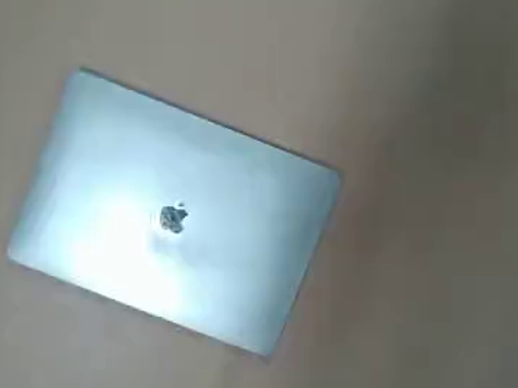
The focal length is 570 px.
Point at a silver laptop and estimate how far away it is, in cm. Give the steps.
Position in the image: (163, 211)
Endpoints: (40, 161), (306, 268)
Span in the image = sqrt((306 - 40)**2 + (268 - 161)**2) = 287 px
True span ~ 30.6 cm
Depth = focal length * true span / span in the image = 570 * 30.6 / 287 = 60.8 cm
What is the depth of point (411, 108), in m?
0.601
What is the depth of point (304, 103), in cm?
59.9
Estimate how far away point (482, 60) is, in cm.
59.9
